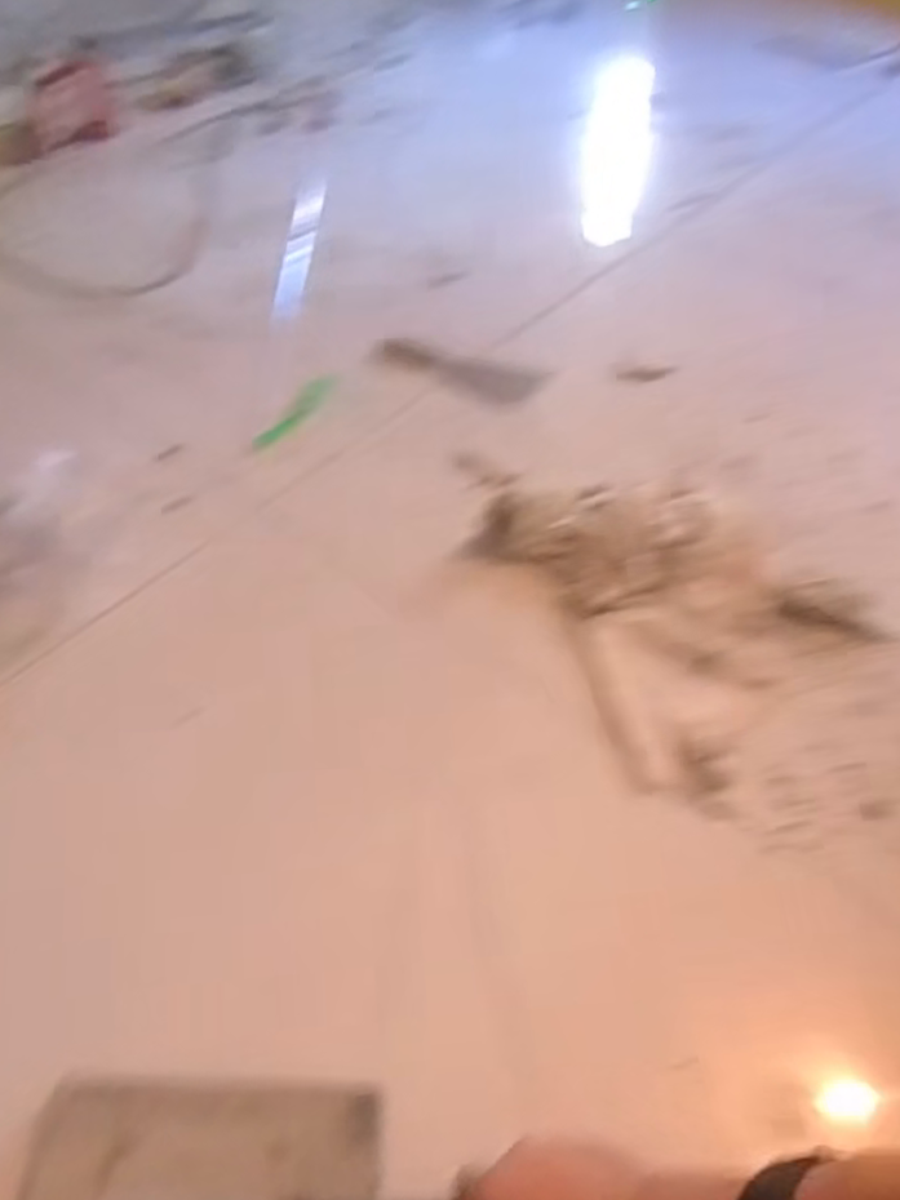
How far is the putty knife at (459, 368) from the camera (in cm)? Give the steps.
Edges: (373, 352), (536, 392)
Physical span across the line of sight ≈ 20.5 cm
Span in the image = √((536 − 373)² + (392 − 352)²) = 168 px
Focal length ≈ 890 px
Depth = focal length × physical span / span in the image = 890 × 20.5 / 168 = 108.6 cm
